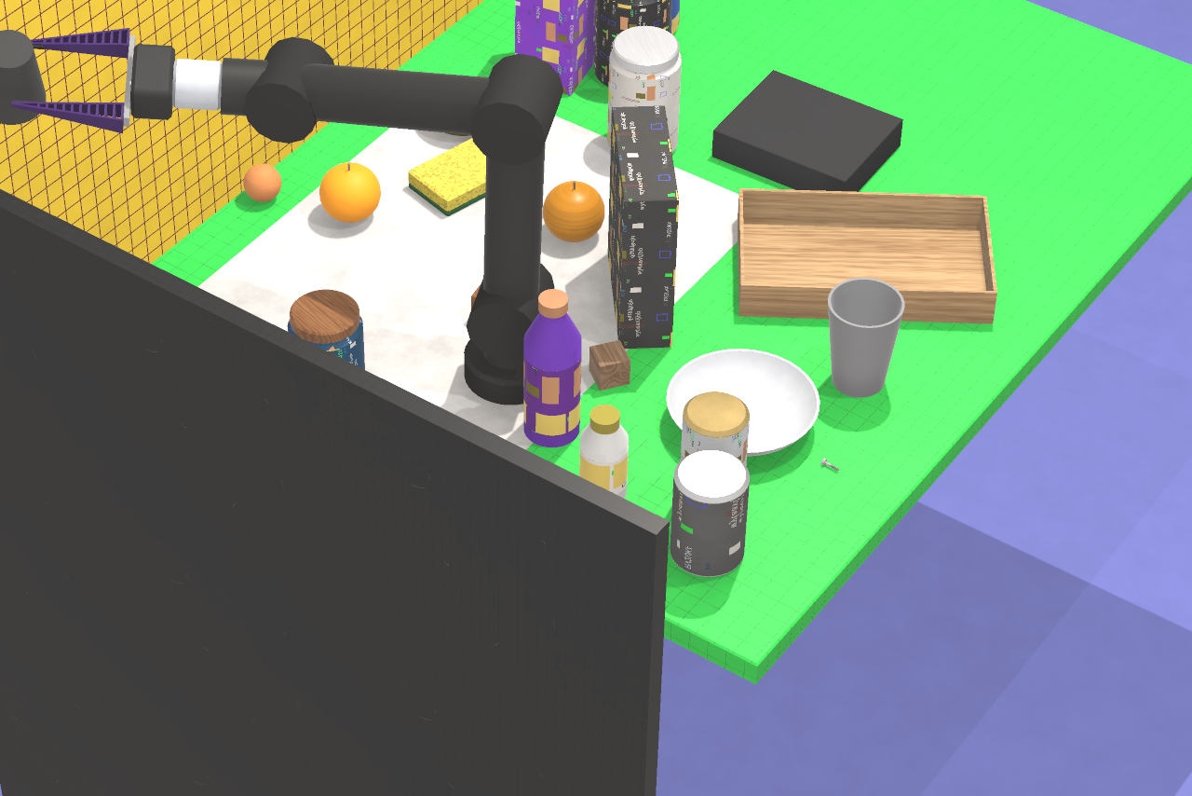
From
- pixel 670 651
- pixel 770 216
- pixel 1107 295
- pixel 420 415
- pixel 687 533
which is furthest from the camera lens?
pixel 1107 295

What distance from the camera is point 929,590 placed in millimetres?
4221

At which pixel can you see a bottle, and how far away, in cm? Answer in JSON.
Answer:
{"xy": [604, 450], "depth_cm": 298.7}

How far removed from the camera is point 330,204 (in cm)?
333.0

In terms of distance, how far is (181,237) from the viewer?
3.748 meters

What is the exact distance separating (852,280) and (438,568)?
0.647m

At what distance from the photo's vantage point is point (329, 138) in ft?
11.406

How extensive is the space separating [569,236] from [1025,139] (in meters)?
0.575

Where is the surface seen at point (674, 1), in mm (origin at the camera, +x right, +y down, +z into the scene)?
(94, -475, 3599)

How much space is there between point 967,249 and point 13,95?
105.9 centimetres

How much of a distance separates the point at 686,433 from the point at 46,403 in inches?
24.92

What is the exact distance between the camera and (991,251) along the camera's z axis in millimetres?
3279

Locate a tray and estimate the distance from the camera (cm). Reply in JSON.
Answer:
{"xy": [865, 243], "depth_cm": 334.9}

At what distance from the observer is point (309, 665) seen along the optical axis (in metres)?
2.950

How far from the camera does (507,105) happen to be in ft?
9.474

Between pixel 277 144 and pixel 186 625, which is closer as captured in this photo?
pixel 186 625

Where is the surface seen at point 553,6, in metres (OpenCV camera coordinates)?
(-0.049, -0.451, 3.470)

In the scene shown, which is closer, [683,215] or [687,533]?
[687,533]

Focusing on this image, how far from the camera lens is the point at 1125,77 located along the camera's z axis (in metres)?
3.593
